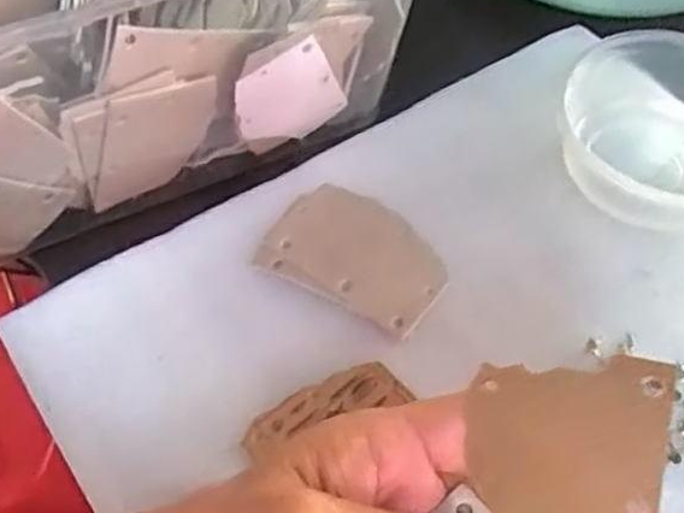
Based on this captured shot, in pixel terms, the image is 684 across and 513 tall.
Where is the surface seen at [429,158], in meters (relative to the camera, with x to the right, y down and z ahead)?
(0.046, -0.052, 0.424)

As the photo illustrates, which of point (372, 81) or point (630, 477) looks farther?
point (372, 81)

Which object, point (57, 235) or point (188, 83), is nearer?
point (188, 83)

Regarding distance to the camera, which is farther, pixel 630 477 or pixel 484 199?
pixel 484 199

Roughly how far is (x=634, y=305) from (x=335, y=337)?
14.5 centimetres

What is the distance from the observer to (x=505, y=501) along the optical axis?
237 mm

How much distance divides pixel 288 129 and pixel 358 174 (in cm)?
4.6

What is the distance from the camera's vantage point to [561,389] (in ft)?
0.720

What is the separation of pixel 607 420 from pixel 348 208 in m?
0.212

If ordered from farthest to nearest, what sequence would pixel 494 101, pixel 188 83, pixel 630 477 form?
pixel 494 101
pixel 188 83
pixel 630 477

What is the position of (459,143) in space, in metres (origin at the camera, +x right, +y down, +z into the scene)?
(0.064, -0.061, 0.432)

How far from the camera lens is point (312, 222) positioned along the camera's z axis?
399 millimetres

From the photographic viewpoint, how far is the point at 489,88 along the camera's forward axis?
457 millimetres

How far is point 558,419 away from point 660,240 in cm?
21.4

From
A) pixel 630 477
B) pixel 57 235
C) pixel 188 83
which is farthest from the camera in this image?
pixel 57 235

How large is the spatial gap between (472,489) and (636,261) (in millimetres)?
203

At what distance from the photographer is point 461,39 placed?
524mm

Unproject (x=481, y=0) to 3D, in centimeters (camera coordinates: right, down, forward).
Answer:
(8.9, -16.4, 51.1)

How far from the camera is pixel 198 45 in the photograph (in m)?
0.353

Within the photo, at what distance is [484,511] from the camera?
24.0cm

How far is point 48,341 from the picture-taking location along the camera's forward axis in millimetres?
367

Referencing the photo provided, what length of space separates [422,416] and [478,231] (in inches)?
7.27

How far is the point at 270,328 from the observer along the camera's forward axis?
37.3 centimetres
